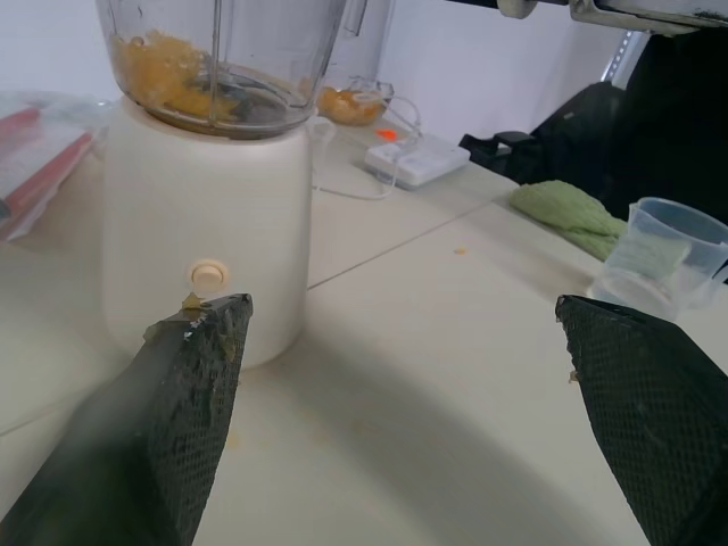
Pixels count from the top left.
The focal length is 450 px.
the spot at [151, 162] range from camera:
229 mm
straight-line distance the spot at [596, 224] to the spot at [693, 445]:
591 mm
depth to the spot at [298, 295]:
309 mm
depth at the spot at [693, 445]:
61 mm
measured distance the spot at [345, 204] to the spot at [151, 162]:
306 mm
